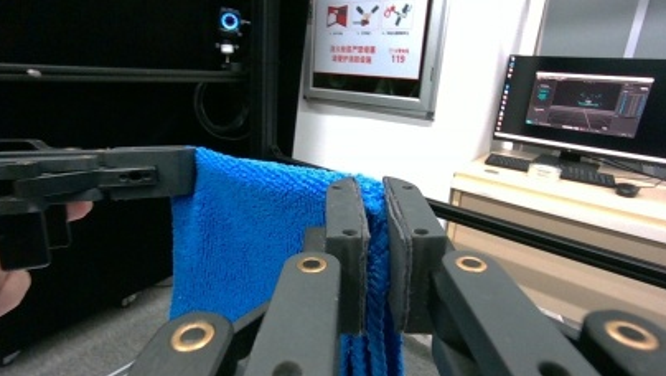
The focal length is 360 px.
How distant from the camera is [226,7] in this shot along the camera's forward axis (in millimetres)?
1323

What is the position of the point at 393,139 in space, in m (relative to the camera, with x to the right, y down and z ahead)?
(0.242, -0.195, 1.432)

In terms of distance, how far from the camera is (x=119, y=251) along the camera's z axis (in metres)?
1.486

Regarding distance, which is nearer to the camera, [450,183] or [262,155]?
[450,183]

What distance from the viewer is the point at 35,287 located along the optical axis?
128.5 cm

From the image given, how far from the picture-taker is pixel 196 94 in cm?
136.3

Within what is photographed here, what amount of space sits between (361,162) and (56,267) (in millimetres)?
1229

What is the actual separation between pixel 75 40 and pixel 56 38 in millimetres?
43

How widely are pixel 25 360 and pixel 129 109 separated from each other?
1010 millimetres

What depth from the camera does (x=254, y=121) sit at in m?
1.446

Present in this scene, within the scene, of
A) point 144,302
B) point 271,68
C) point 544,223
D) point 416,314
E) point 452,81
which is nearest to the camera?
point 416,314

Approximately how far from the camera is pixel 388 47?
52.99 inches

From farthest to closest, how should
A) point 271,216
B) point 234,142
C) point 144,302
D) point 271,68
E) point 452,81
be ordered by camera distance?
point 144,302
point 234,142
point 271,68
point 452,81
point 271,216

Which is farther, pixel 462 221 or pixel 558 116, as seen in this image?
pixel 558 116

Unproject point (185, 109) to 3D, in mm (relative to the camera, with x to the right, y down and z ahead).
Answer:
(-561, -299, 1363)

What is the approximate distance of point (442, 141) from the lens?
4.287 feet

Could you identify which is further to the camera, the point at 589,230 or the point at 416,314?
the point at 589,230

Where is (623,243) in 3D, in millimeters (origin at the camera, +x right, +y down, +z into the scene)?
(840, 159, 1016)

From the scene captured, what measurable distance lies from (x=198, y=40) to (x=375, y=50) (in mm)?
663

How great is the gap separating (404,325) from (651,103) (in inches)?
63.75

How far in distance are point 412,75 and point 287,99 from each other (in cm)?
60.2

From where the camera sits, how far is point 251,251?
6.38 inches

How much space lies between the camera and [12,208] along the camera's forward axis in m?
0.143
